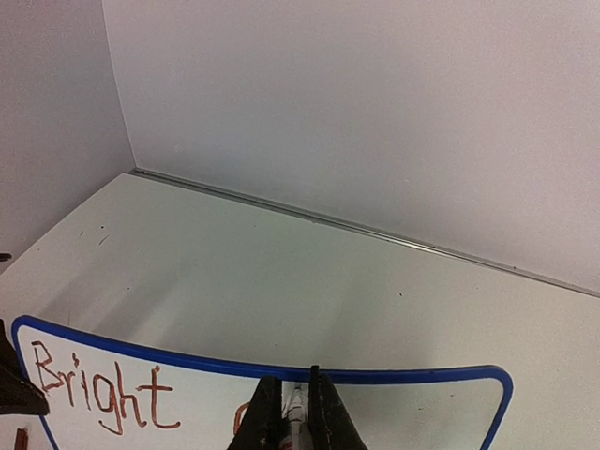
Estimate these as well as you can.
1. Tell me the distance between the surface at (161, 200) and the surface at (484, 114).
about 22.3 in
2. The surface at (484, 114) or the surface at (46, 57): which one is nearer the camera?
the surface at (484, 114)
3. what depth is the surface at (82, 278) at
about 17.1 in
